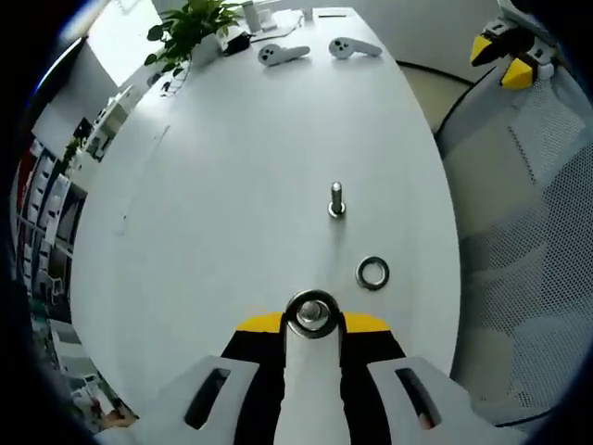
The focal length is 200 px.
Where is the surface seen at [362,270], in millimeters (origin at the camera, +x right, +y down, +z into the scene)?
(57, 47, 198)

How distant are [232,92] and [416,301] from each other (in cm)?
52.5

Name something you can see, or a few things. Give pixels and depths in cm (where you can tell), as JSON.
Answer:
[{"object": "potted plant", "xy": [185, 28]}, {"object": "steel washer", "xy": [312, 297], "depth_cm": 12.7}, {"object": "loose washer", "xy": [372, 273], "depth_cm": 19.6}, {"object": "thick threaded stud", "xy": [313, 316]}, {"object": "thinner stud", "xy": [336, 200], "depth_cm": 18.1}, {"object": "white table", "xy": [232, 185], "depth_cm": 25.9}]

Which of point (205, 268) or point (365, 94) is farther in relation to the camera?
point (365, 94)

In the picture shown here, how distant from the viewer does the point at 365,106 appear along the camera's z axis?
0.276 m

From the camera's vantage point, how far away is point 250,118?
305mm

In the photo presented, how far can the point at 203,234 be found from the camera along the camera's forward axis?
24.2 centimetres

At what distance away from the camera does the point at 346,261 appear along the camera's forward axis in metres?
0.205

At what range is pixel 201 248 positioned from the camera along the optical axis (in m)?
0.236

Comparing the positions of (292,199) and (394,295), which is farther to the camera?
(292,199)

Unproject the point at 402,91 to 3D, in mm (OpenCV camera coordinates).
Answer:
(184, -261, 283)

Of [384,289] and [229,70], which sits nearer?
[384,289]

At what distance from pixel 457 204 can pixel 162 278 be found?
0.445 m

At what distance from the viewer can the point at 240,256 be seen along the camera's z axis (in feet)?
0.736

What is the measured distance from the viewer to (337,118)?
273 mm

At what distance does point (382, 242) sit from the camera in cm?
20.5

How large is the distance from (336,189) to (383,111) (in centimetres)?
21.4

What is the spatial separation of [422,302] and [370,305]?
0.061 m
